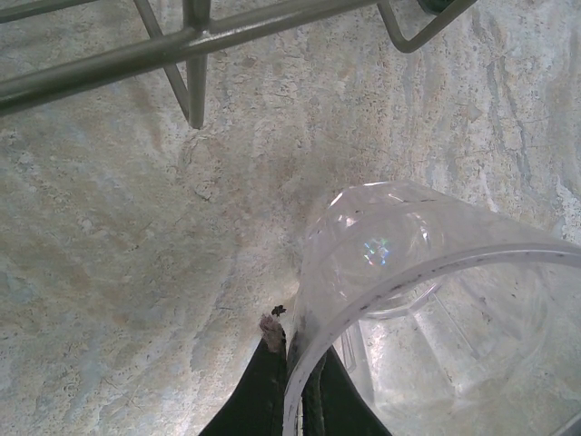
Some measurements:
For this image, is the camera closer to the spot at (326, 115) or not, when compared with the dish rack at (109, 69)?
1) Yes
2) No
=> 2
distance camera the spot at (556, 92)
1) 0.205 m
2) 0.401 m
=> 1
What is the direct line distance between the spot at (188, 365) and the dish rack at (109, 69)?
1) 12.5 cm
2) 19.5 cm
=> 1
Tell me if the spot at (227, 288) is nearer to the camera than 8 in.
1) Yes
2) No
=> 1
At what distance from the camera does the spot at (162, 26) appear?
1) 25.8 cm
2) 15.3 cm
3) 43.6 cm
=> 2
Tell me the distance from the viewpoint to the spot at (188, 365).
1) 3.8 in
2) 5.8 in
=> 2
